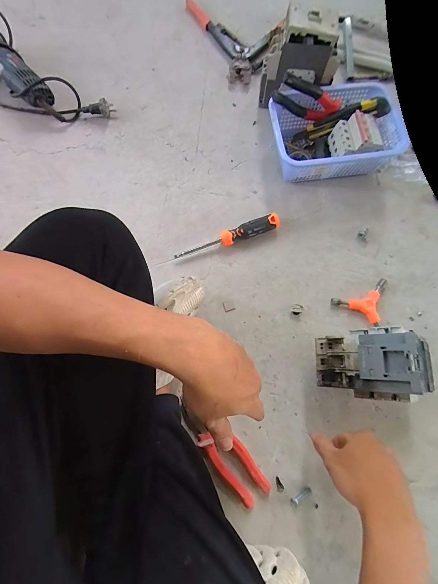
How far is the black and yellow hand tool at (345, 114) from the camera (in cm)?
54.5
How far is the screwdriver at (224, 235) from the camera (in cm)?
51.9
